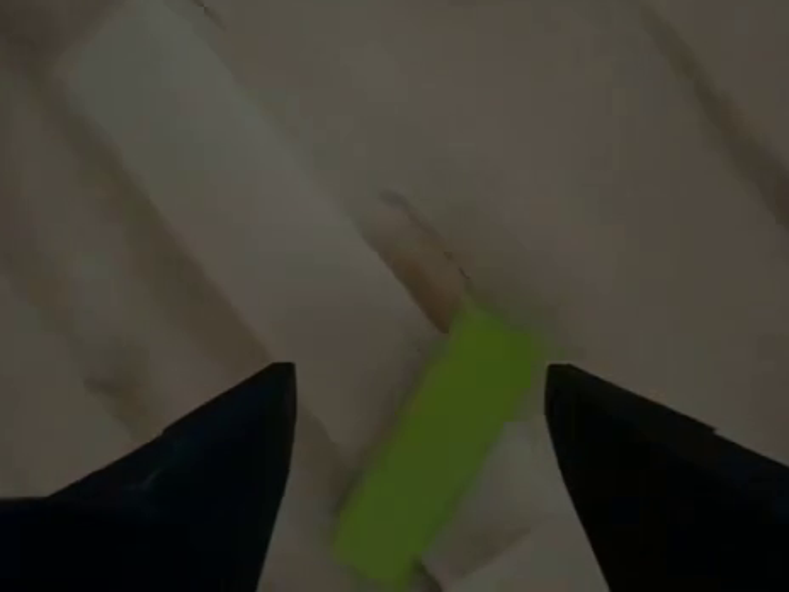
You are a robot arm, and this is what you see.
claw alignment to the yellow-green bar at pixel x=439, y=439 (centimetres; positive means right and up): 0.7, -3.1
depth to the yellow-green bar at pixel x=439, y=439 (centimetres): 14.2
